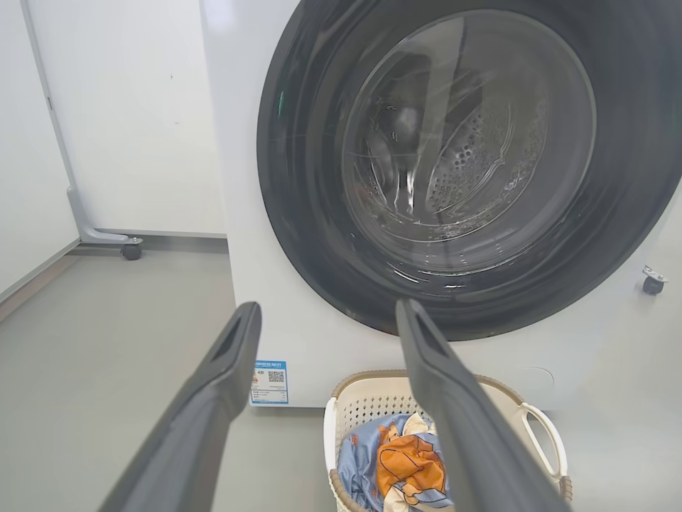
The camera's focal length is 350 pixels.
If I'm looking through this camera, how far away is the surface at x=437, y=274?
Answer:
about 43.6 cm
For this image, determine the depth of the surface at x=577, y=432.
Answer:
about 57.7 cm
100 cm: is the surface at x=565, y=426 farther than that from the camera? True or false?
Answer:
false
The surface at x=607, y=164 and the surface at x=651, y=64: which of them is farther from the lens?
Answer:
the surface at x=607, y=164
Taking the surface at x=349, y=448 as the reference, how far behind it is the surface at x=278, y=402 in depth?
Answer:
about 8.0 cm
